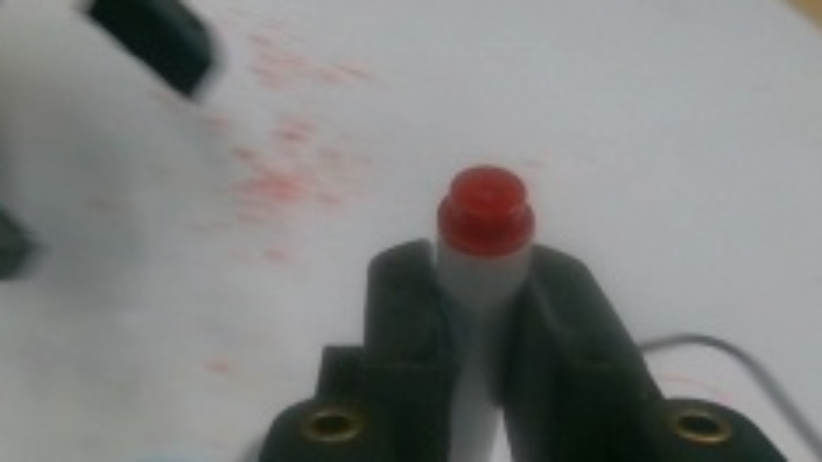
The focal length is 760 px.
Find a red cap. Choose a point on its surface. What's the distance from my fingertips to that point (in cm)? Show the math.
Where the fingertips would meet: pixel (468, 330), depth ≈ 11.2 cm
Red cap: pixel (484, 208), depth ≈ 8.8 cm
Ahead = object depth − fingertip depth = 8.8 − 11.2 = -2.4 cm
Right of the fingertips ≈ 0.0 cm
Down from the fingertips ≈ -1.6 cm
Total distance = √(ahead² + right² + down²) = √((-2.4)² + 0.0² + (-1.6)²) = 2.9 cm
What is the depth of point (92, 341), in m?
0.206
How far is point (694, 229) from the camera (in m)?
0.281
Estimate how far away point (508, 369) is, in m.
0.099
